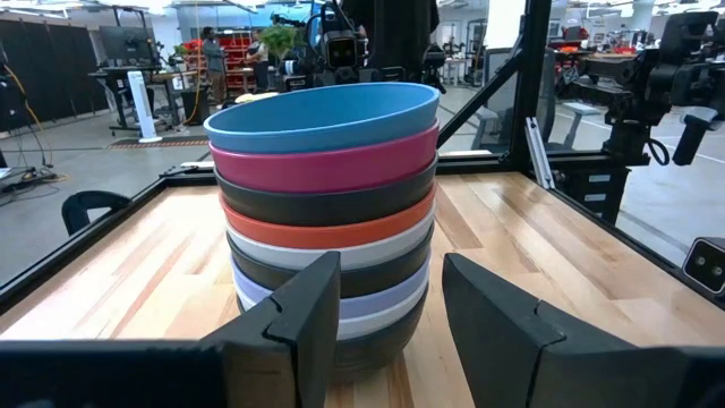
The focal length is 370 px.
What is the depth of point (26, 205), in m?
3.037
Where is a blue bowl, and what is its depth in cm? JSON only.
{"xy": [298, 120], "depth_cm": 29.8}
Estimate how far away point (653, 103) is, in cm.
72.5
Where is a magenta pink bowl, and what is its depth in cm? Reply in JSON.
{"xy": [368, 166], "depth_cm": 18.3}
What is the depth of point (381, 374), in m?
0.299
